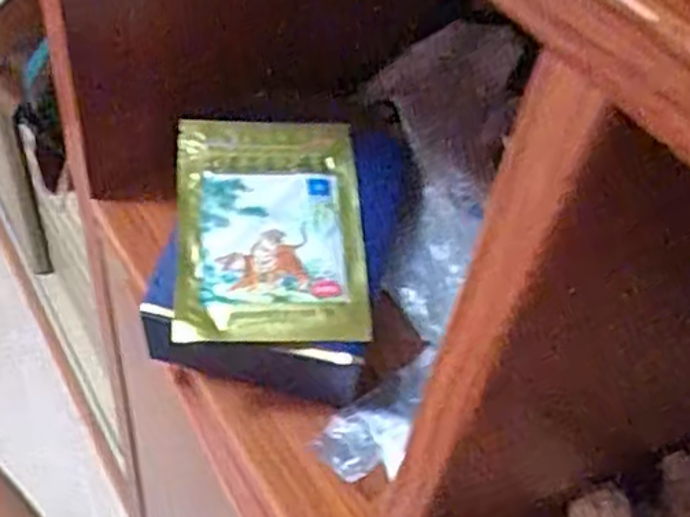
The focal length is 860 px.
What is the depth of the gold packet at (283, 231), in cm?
54.6
